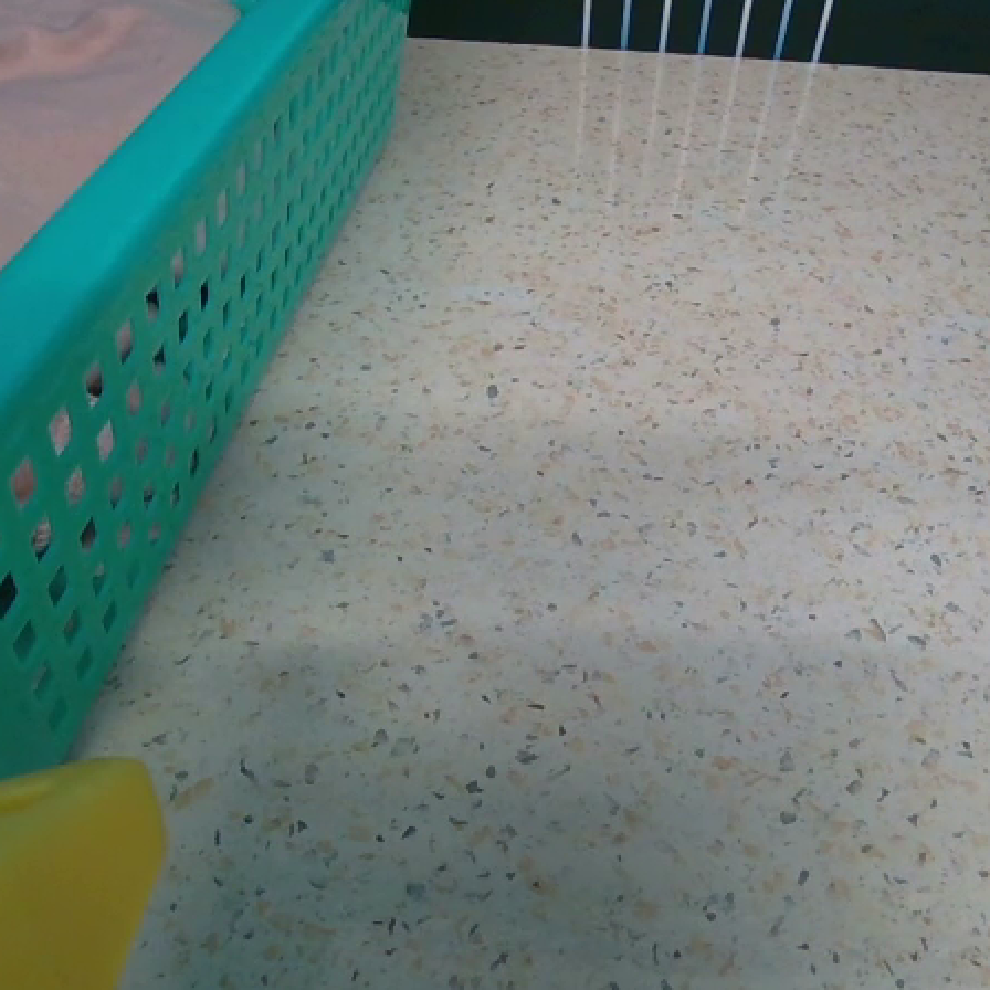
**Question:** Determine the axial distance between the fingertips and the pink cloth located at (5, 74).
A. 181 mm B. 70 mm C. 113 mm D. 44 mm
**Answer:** A.

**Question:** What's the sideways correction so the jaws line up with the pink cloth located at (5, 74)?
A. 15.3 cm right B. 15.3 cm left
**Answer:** B.

